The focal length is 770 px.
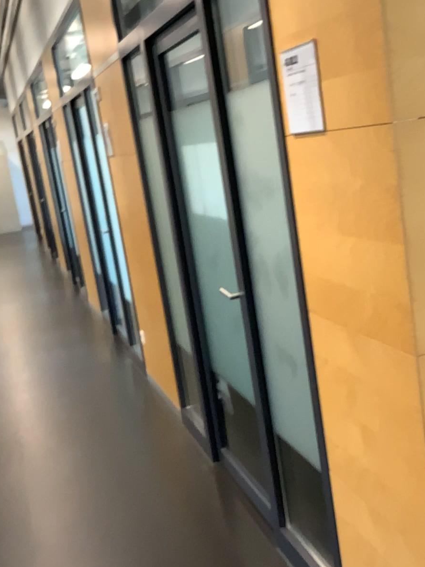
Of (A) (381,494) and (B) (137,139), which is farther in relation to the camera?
(B) (137,139)

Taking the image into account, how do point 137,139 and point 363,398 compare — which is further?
point 137,139

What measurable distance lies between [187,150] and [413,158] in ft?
6.39

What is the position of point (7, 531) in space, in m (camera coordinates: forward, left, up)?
(3.49, 0.91, -1.11)

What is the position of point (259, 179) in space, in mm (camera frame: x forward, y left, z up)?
(2460, -150, 333)

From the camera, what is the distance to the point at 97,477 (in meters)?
3.90

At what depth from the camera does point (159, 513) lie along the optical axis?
3422 mm

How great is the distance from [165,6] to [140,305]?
2.13 meters

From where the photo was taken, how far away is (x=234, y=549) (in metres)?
3.03

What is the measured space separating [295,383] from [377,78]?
1195 millimetres

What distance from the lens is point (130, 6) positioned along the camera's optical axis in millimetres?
4719

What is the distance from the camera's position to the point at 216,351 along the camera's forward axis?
11.5 feet

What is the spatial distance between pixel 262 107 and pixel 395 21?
87 centimetres

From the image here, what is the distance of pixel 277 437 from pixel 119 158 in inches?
90.1

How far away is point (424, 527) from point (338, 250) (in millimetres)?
682

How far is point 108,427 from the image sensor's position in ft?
15.1

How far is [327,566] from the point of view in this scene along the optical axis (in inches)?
101

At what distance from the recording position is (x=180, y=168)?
3547 mm

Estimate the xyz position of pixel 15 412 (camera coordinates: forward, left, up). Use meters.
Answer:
(5.06, 1.28, -0.84)

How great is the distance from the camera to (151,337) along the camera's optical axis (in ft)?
15.3
